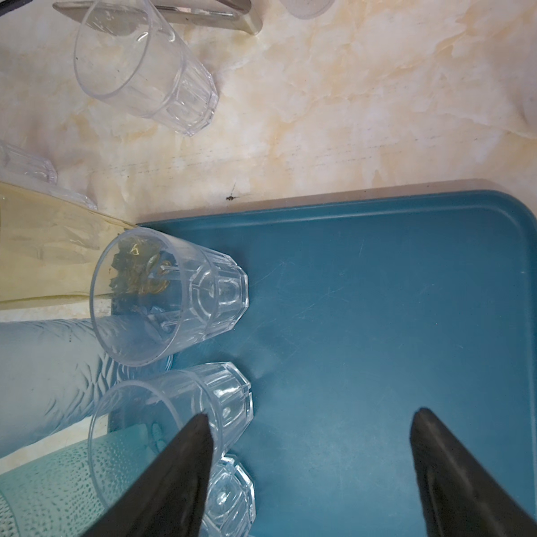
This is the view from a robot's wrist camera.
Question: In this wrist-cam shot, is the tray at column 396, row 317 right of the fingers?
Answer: yep

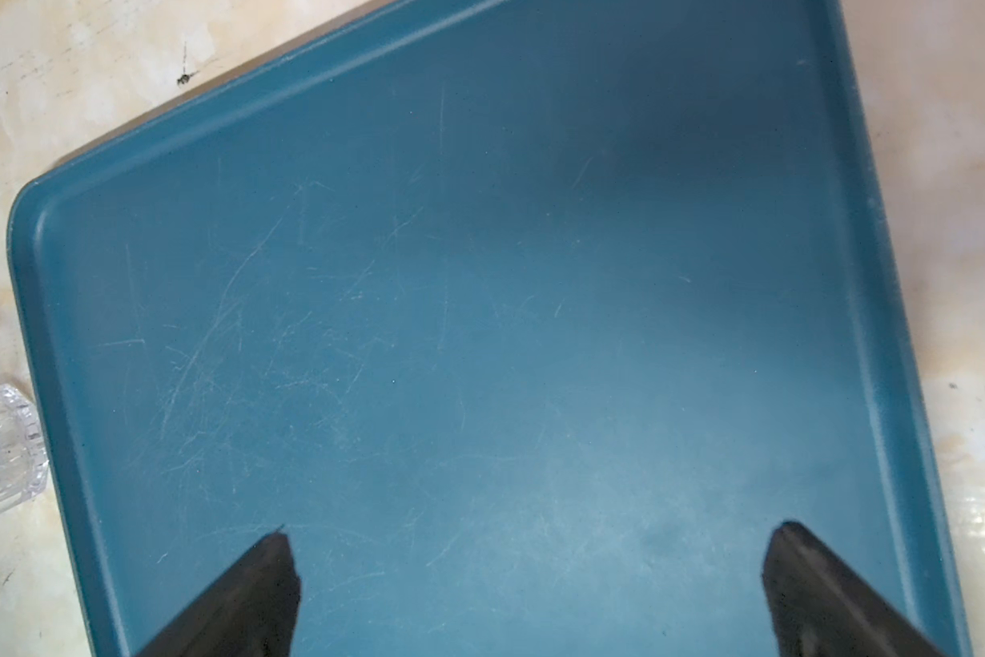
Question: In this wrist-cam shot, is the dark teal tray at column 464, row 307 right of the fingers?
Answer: nope

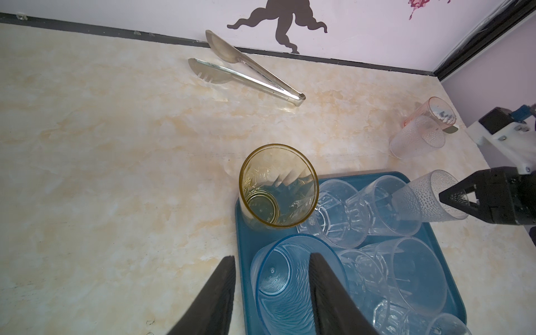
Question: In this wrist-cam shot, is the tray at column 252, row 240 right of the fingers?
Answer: nope

